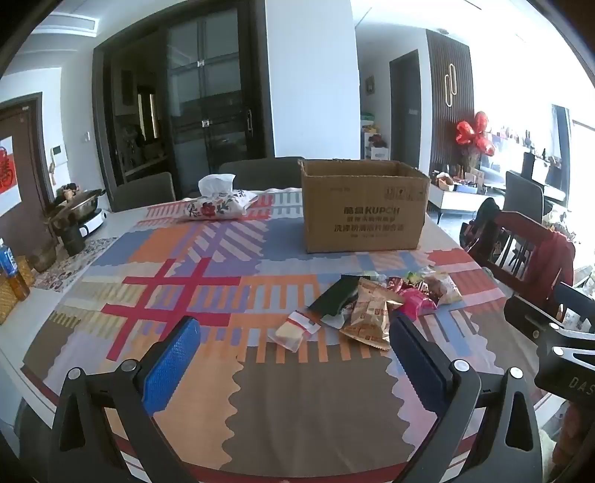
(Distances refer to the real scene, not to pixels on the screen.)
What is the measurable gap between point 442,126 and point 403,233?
248.6 cm

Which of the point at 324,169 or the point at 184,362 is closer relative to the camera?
the point at 184,362

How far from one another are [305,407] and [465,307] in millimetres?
274

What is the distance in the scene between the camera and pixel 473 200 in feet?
6.324

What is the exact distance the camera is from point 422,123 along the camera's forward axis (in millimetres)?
2085

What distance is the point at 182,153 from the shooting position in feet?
4.908

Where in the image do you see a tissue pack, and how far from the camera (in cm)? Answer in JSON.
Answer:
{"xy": [219, 203], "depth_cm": 57.0}

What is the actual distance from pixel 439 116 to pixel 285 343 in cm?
275.7

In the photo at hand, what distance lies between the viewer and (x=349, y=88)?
119.6cm

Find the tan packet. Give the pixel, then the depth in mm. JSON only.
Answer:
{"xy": [368, 316], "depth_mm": 247}

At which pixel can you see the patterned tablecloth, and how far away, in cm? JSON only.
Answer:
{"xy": [208, 282], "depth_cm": 36.5}

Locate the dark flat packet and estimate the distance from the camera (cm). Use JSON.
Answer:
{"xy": [335, 295], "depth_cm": 30.4}

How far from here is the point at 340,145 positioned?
1418 millimetres

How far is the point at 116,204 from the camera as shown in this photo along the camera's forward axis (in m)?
0.865

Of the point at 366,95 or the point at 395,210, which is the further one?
the point at 366,95

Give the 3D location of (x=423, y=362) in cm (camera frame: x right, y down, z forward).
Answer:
(4.9, 4.2, 6.9)

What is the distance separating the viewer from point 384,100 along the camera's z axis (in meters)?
2.973

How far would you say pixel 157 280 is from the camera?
37.5 cm

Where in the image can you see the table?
(123, 427)

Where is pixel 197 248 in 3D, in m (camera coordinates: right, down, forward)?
(-0.213, -0.010, 0.470)

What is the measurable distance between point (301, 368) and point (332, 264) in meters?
0.204

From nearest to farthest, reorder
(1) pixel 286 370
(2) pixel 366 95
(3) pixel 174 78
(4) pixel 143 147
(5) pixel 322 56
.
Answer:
(1) pixel 286 370, (5) pixel 322 56, (3) pixel 174 78, (4) pixel 143 147, (2) pixel 366 95
